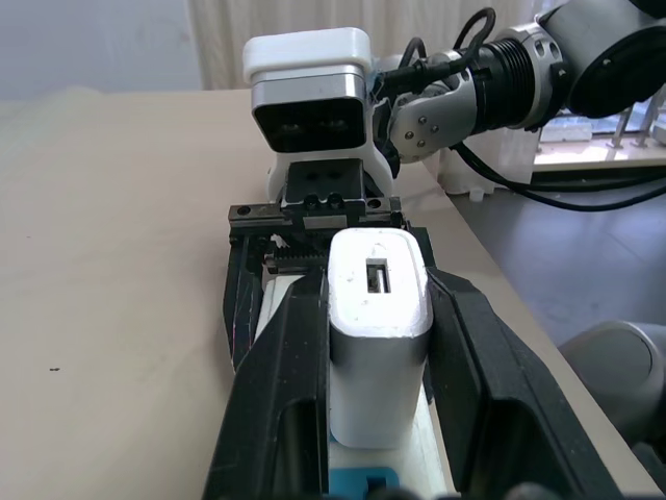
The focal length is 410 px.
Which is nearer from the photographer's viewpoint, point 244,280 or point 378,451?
point 378,451

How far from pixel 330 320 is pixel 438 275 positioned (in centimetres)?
2.7

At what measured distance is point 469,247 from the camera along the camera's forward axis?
0.892ft

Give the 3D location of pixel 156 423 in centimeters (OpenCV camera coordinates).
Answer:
(-7.3, 7.0, 16.6)

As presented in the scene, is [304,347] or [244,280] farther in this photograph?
[244,280]

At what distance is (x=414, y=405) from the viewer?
0.101 meters

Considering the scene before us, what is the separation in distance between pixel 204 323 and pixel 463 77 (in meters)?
0.205

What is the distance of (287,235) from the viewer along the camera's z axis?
7.61 inches

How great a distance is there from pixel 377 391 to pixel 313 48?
121 millimetres

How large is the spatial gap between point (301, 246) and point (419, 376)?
11.6cm

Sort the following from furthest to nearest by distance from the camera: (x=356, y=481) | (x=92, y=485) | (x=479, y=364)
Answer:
1. (x=92, y=485)
2. (x=356, y=481)
3. (x=479, y=364)

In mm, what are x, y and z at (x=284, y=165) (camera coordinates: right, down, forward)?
(-23, -40, 189)

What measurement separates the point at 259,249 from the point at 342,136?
0.064 meters

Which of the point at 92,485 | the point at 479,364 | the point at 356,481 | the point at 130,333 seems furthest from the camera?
the point at 130,333

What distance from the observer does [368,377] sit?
0.092m

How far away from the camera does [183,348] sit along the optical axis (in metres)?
0.197

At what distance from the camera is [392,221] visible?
0.190 meters

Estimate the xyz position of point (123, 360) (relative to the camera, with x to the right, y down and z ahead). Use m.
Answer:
(-0.100, 0.051, 0.192)

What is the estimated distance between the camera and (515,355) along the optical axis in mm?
67

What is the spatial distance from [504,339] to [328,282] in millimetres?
41

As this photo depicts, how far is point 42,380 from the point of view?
18.3cm

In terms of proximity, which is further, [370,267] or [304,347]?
[370,267]

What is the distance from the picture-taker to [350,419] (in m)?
0.102
